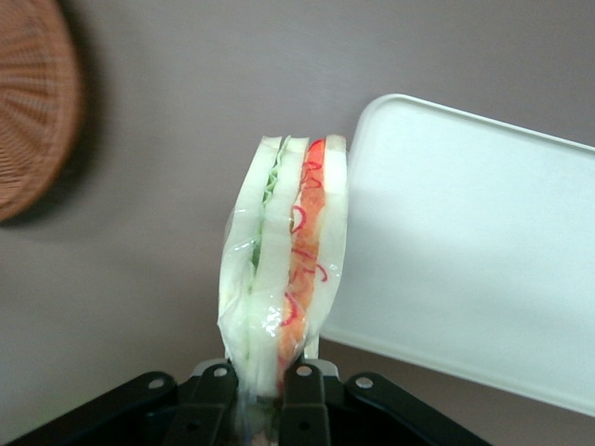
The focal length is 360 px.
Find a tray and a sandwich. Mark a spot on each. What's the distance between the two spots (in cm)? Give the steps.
Tray: at (484, 250), depth ≈ 37.1 cm
Sandwich: at (284, 279), depth ≈ 13.5 cm
Difference in the image plane ≈ 19.7 cm
Depth difference = 37.1 − 13.5 = 23.6 cm
Total distance = √(difference in the image plane² + depth difference²) = √(19.7² + 23.6²) = 30.7 cm
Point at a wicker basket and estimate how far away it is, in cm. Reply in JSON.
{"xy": [33, 102], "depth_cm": 36.8}
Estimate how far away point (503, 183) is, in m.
0.355
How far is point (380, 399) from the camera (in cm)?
10.0
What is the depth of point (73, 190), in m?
0.400
